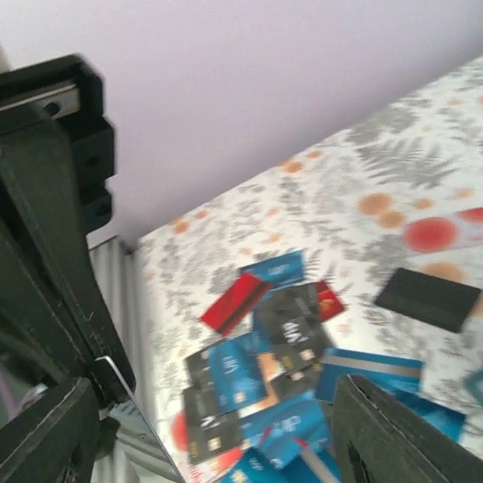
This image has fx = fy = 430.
If the robot grabbed the blue credit card near column 234, row 366 when it meant to grab the dark card near column 436, row 301, did it err to the right or left?
left
Sweeping across the image from its left edge, which of the dark card near column 436, row 301 or the blue credit card near column 234, row 366 would the gripper draw level with first?
the blue credit card
